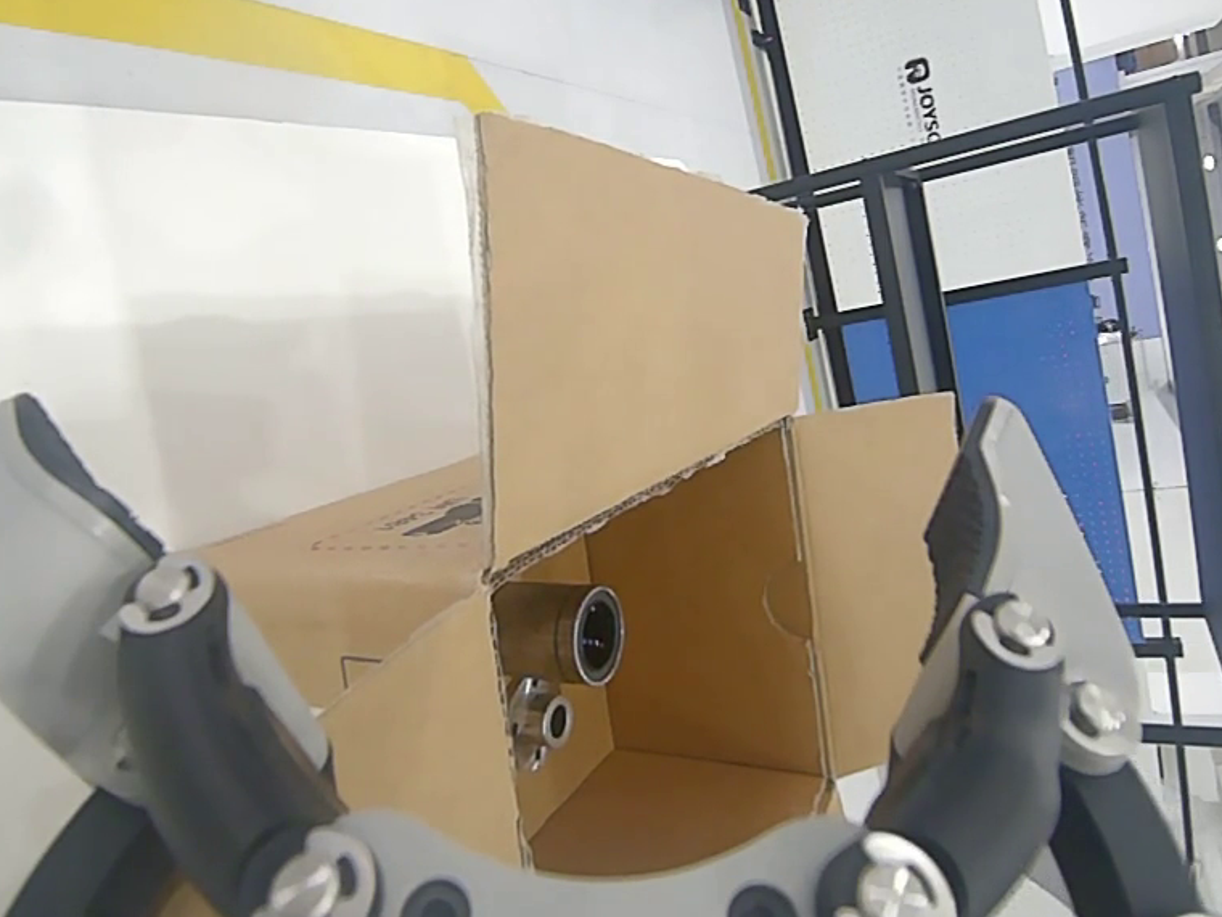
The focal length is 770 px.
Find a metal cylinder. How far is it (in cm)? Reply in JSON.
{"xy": [558, 631], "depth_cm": 39.0}
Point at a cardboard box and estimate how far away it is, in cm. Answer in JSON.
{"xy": [652, 454], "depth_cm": 27.5}
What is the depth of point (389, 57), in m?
1.330
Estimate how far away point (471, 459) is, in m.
0.440
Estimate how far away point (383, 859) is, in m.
0.062
